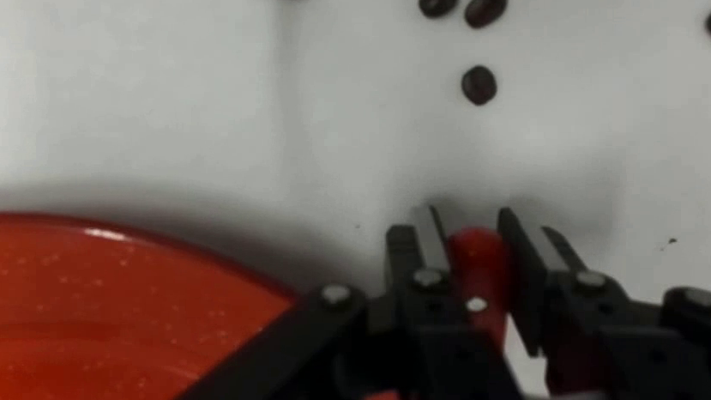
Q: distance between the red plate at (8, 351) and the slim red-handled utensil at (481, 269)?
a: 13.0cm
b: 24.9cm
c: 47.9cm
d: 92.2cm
a: 13.0cm
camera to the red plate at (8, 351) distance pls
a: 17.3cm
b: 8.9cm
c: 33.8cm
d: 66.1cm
a: 17.3cm
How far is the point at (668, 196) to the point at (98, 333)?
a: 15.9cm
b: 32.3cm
a: 15.9cm
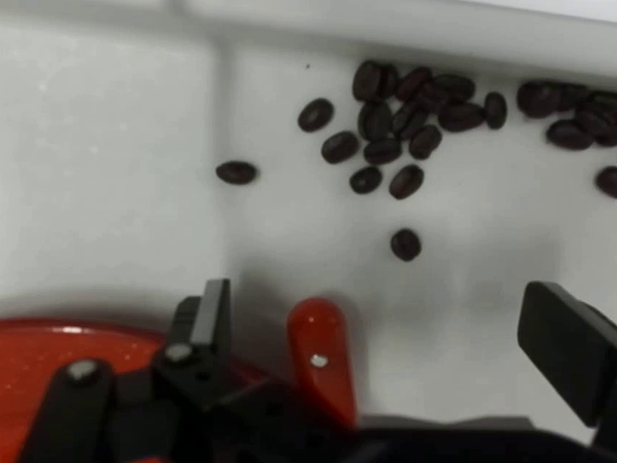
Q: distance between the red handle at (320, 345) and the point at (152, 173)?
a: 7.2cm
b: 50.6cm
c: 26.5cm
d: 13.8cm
a: 7.2cm
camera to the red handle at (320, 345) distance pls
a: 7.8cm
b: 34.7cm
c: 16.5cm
c: 16.5cm
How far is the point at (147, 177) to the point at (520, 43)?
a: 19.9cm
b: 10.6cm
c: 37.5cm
b: 10.6cm
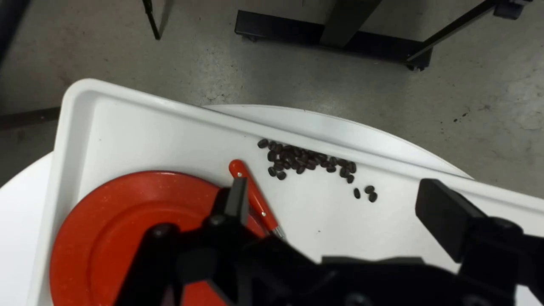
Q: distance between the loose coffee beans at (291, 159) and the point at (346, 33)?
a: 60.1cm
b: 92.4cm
a: 60.1cm
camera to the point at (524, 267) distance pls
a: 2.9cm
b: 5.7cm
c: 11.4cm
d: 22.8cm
c: 11.4cm
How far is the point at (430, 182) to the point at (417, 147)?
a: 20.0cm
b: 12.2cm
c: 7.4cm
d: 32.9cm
a: 20.0cm
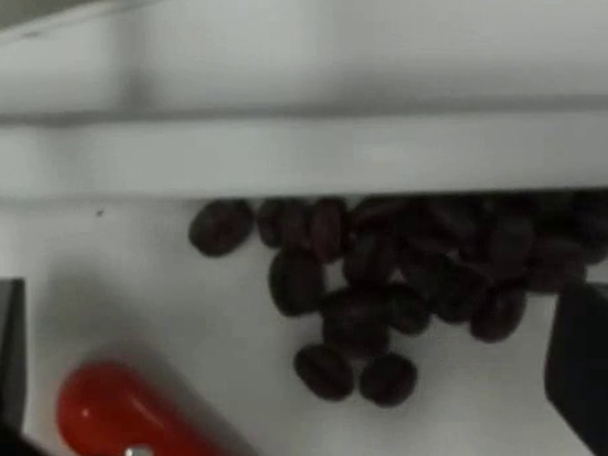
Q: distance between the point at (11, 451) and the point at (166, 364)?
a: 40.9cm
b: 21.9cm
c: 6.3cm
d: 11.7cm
c: 6.3cm
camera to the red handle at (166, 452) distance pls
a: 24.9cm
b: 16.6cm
b: 16.6cm
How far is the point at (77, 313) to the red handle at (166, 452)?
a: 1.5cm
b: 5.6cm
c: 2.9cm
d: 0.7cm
c: 2.9cm
